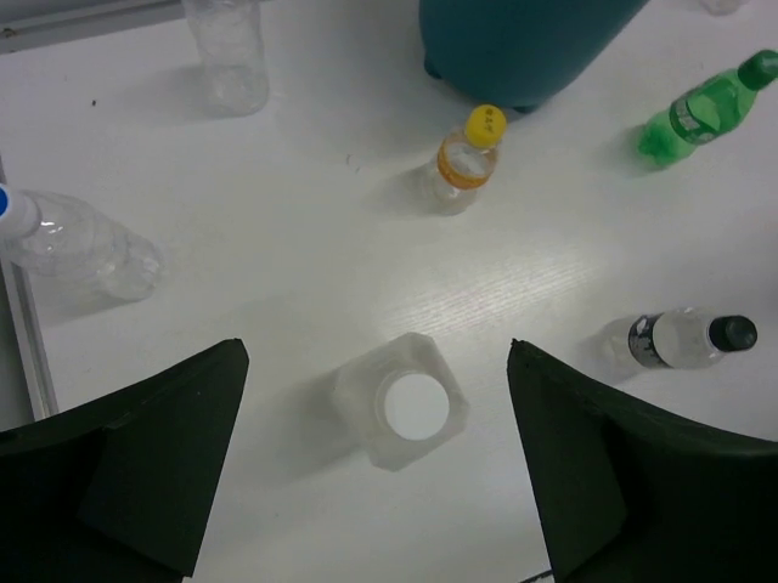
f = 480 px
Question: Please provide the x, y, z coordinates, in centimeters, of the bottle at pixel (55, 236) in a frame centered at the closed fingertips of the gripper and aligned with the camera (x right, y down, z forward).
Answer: (-22.4, -5.7, 17.3)

